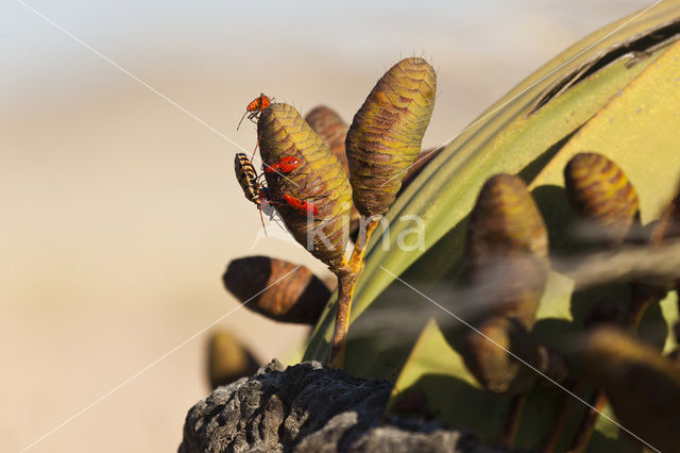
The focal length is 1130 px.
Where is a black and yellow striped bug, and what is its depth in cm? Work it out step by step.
Position in the image: (250, 183)
Endpoints: (238, 153), (266, 233)
Apparent size = √((266 − 238)² + (233 − 153)²) = 85 px
True size ≈ 2.4 cm
Distance from the camera = focal length × true size ÷ apparent size = 1130 × 2.4 ÷ 85 = 31.9 cm
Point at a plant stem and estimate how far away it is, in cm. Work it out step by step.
Position in the image: (349, 291)
Endpoints: (330, 367), (371, 217)
Apparent size = √((371 − 330)² + (367 − 217)²) = 156 px
True size ≈ 4.1 cm
Distance from the camera = focal length × true size ÷ apparent size = 1130 × 4.1 ÷ 156 = 29.7 cm
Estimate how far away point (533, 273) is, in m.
0.24
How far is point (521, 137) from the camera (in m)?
0.31
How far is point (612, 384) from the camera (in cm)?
21.5
